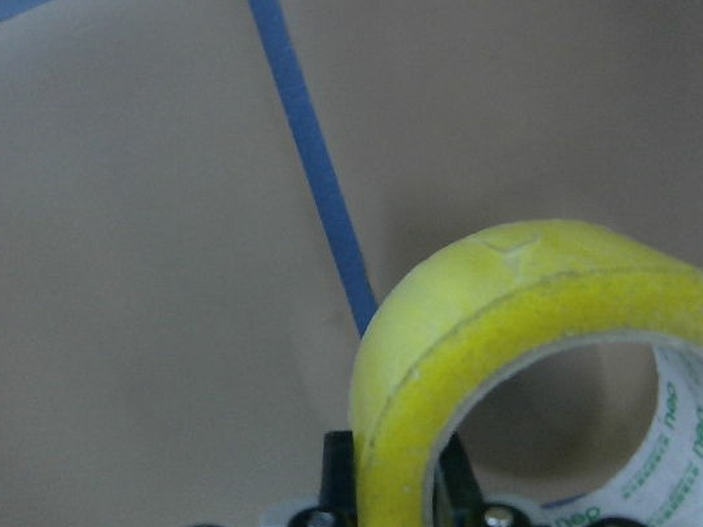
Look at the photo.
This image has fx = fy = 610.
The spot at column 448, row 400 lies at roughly 13.0cm from the camera.
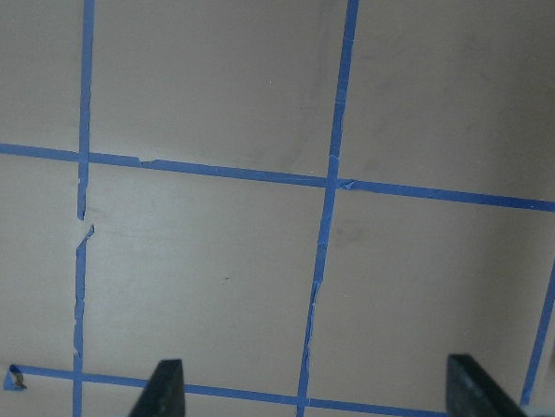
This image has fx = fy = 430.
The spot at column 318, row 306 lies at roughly 44.4cm from the camera.
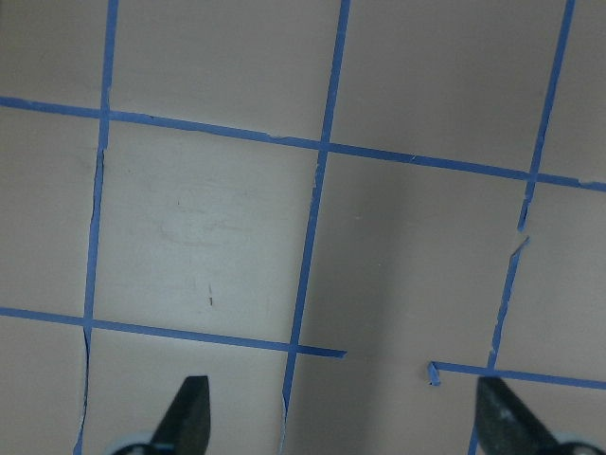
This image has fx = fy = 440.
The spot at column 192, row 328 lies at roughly 51.2cm from the camera.
